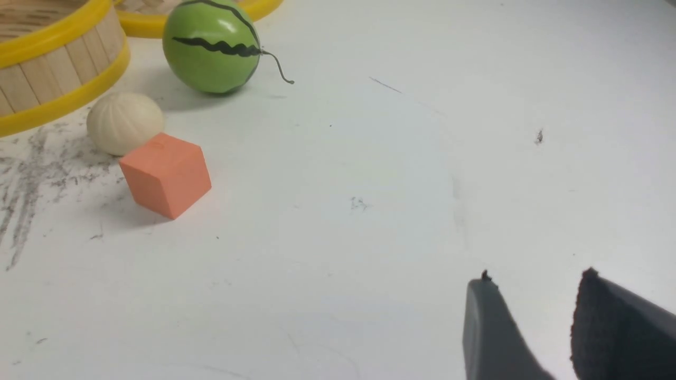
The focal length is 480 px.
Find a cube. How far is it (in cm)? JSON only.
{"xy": [162, 167], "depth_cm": 28.4}
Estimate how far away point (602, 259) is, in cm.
26.4
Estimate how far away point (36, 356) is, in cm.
23.4
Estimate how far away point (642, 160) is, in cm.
32.3
